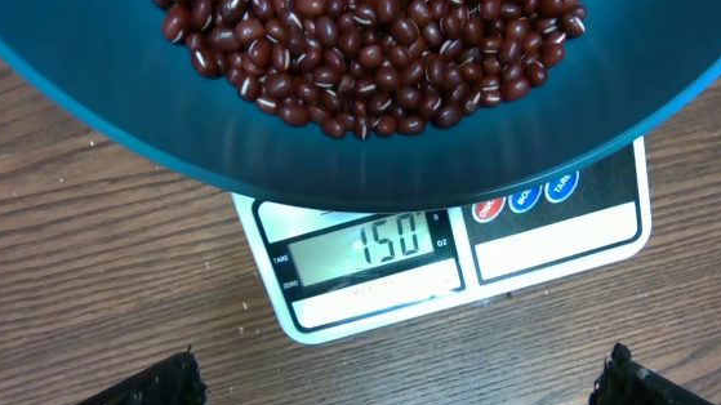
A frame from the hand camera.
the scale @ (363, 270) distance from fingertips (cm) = 7.0
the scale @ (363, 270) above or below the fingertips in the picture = above
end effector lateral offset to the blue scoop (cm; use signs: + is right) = -6.2
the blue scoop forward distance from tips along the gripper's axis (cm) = 1.8
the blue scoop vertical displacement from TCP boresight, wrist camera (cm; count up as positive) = 6.9
